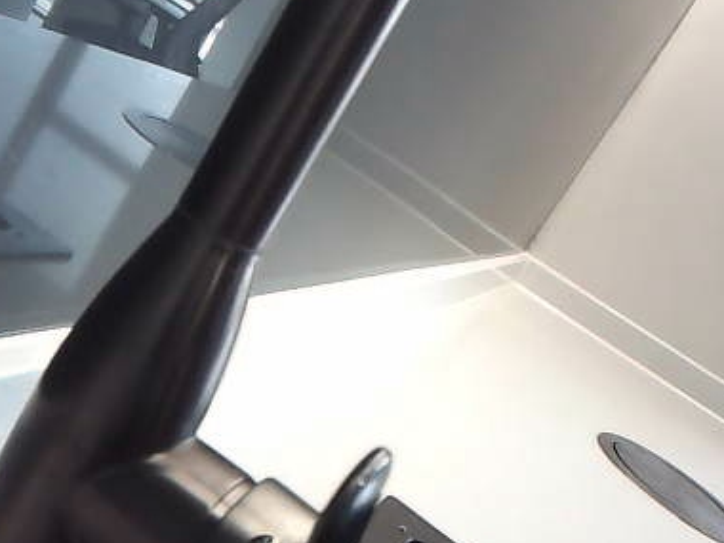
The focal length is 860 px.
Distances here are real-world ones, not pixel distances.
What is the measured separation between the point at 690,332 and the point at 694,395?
0.309 ft

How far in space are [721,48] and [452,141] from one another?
0.740 metres

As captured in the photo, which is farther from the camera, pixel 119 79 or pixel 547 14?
pixel 547 14

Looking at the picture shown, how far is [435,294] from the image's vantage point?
869 mm

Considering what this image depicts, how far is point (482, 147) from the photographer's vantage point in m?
0.791

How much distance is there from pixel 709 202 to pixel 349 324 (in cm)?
82.7

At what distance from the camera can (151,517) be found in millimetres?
204

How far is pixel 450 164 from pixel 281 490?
1.803ft

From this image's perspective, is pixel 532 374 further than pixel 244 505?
Yes

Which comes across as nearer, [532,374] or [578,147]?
[532,374]

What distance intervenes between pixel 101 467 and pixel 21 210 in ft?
0.358

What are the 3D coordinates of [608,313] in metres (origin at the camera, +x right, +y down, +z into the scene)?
(0.379, 0.064, 1.314)

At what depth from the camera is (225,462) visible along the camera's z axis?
0.221 metres

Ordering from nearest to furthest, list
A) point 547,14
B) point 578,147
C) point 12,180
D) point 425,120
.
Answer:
point 12,180
point 425,120
point 547,14
point 578,147

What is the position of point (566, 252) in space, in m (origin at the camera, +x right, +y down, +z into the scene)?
(0.320, -0.030, 1.344)

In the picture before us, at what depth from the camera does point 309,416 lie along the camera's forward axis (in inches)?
20.06

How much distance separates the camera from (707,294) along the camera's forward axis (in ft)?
4.172

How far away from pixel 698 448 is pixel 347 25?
970mm

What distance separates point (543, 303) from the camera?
1345 millimetres

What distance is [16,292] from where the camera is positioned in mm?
301

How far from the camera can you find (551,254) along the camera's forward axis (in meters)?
1.352

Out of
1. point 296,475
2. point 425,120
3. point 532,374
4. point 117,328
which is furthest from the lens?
point 532,374

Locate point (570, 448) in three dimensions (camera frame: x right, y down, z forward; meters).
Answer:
(0.182, 0.155, 0.743)
